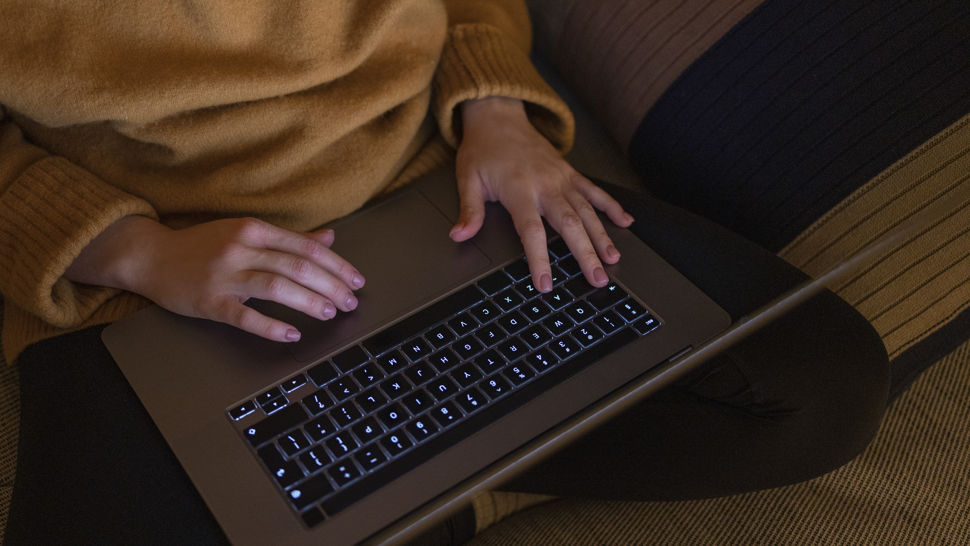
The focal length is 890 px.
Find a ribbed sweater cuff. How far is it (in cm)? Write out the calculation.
Location: (53, 239)
Opposite edges: (32, 313), (73, 164)
Span in pixels = √((73 - 32)² + (313 - 164)²) = 155 px
Actual span ≈ 10.5 cm
Distance = focal length · actual span / span in pixels = 890 · 10.5 / 155 = 60.3 cm
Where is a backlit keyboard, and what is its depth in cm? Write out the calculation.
Location: (432, 381)
Opposite edges: (263, 462), (622, 289)
Span in pixels = √((622 - 263)² + (462 - 289)²) = 399 px
Actual span ≈ 25.4 cm
Distance = focal length · actual span / span in pixels = 890 · 25.4 / 399 = 56.7 cm
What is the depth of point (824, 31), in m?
0.679
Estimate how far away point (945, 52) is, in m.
0.649
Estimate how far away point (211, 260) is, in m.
0.598
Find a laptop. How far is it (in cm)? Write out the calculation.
Location: (401, 381)
Opposite edges: (179, 458), (685, 282)
Span in pixels = √((685 - 179)² + (458 - 282)²) = 536 px
Actual span ≈ 34.4 cm
Distance = focal length · actual span / span in pixels = 890 · 34.4 / 536 = 57.1 cm
